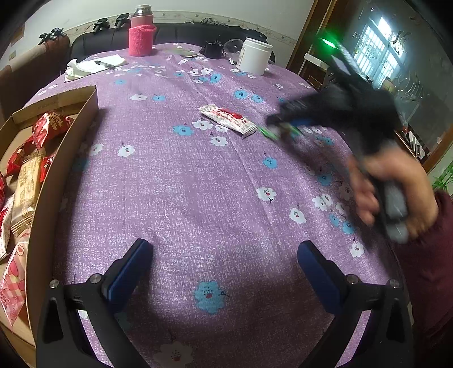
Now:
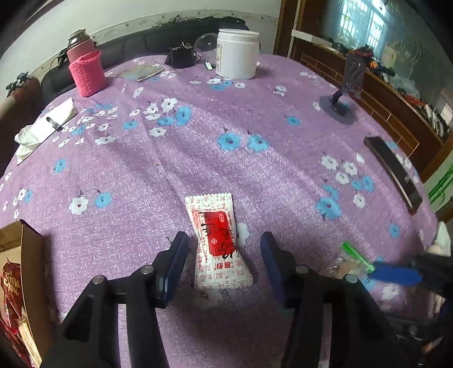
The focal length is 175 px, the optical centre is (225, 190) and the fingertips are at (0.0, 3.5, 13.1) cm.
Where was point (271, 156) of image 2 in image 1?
[263, 106]
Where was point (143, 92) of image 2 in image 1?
[188, 61]
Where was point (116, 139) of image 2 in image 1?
[169, 78]
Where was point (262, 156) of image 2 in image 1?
[258, 105]
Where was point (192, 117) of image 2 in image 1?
[221, 79]
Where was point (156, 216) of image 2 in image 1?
[194, 108]
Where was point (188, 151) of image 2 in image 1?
[216, 92]
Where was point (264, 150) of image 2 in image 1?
[260, 102]
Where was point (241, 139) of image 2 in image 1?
[248, 94]
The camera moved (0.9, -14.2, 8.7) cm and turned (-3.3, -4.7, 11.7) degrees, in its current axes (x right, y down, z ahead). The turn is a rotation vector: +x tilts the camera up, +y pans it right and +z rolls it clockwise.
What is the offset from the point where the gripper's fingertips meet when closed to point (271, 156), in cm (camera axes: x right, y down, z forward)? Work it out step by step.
Same point in image 1: (263, 106)
Lens distortion: too large to triangulate
Depth ≈ 16.4 cm
Right of the camera ≈ 4.6 cm
Down from the camera ≈ -3.3 cm
Offset = (right, down, depth) - fingertips = (4.6, -3.3, 16.4) - (0.0, 3.5, 13.1) = (4.6, -6.8, 3.3) cm
Between the fingers? no
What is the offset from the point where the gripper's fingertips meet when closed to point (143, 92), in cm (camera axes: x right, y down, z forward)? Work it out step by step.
Same point in image 1: (188, 61)
Lens distortion: too large to triangulate
Depth ≈ 22.6 cm
Right of the camera ≈ -13.2 cm
Down from the camera ≈ -15.8 cm
Offset = (right, down, depth) - fingertips = (-13.2, -15.8, 22.6) - (0.0, 3.5, 13.1) = (-13.2, -19.3, 9.5) cm
Between the fingers? no
